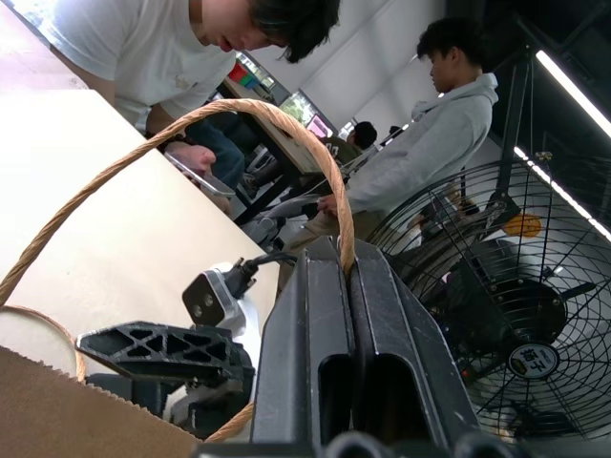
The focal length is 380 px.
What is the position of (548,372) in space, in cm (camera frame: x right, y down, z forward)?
(34.0, 20.0, 52.8)

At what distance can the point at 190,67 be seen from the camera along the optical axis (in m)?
0.829

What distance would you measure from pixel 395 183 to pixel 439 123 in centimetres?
22.9

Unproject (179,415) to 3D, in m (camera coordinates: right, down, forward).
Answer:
(-0.078, 0.113, 0.229)

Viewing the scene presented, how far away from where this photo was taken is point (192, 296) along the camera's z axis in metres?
0.263

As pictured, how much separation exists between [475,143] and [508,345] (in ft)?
2.703

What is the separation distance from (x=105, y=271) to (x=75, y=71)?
0.501m

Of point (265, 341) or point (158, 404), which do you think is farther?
point (158, 404)

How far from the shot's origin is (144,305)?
0.329 metres

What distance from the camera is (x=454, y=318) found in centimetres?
63.2

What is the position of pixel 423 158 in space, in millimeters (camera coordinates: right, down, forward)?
(369, -229, 1195)

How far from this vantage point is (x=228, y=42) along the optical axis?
2.525 feet

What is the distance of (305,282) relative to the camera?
0.230 feet

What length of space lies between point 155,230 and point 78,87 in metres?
0.267

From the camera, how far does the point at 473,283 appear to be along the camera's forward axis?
591 mm

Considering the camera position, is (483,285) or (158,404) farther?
(483,285)

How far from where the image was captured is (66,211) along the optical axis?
14.9 cm

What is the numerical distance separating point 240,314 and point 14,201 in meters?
0.203

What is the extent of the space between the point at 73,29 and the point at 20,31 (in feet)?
0.469

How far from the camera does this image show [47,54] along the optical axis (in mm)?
510

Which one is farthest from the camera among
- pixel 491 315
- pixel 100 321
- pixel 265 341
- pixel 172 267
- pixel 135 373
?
pixel 491 315

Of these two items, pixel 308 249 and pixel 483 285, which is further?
pixel 483 285

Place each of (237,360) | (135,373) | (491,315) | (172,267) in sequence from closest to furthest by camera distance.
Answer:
1. (135,373)
2. (237,360)
3. (172,267)
4. (491,315)
